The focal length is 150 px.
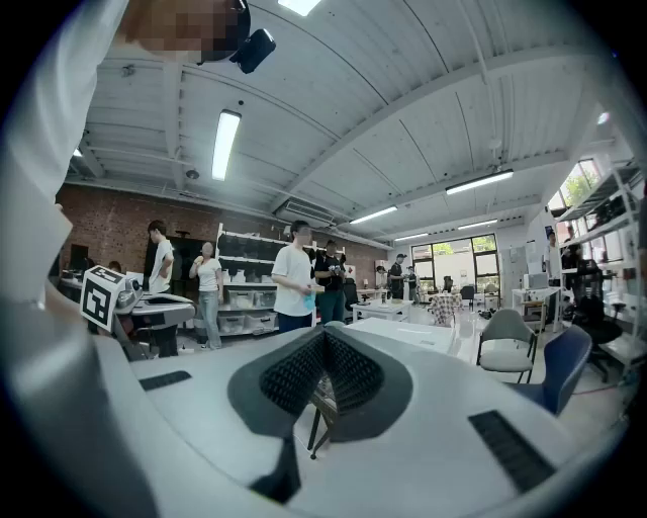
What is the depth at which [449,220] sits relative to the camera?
3.74 meters

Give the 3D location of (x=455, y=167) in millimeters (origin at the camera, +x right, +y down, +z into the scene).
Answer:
(2261, -1494, 1951)

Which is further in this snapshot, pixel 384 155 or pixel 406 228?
pixel 406 228

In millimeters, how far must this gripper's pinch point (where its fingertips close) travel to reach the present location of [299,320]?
1463

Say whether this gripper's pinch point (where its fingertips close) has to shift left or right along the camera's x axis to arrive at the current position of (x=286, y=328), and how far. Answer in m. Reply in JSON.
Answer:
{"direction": "left", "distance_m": 0.366}

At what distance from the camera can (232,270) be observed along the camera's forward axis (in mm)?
2484

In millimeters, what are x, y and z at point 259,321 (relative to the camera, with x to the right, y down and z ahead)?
(-1153, 1190, 2450)

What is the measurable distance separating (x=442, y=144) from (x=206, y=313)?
165.83 inches

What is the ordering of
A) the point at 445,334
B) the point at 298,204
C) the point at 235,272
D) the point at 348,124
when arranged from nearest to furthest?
the point at 445,334
the point at 348,124
the point at 235,272
the point at 298,204

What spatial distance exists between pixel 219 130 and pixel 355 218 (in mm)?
3602

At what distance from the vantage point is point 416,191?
2.83 metres

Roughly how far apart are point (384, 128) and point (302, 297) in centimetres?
223.5

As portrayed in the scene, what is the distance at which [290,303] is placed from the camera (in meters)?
1.36

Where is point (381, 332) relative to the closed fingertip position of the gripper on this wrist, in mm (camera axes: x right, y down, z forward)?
(239, 267, 456)

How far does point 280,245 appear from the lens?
3.17 meters

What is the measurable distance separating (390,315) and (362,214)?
3.00m

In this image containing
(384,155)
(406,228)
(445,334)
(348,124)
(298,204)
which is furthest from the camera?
(406,228)

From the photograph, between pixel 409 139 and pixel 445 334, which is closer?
pixel 445 334

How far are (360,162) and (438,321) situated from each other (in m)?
3.63

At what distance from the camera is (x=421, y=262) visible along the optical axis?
5442 mm

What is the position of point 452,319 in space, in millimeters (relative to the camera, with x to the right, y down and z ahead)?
(3036, 1558, 2848)

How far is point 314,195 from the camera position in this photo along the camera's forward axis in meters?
3.38

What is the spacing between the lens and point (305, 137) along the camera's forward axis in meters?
1.78

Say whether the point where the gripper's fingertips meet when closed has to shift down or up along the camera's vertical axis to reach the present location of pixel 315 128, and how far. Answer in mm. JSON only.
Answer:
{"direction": "up", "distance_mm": 1660}

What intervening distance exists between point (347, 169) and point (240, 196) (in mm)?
2592

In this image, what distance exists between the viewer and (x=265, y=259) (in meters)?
2.96

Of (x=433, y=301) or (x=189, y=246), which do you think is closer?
(x=189, y=246)
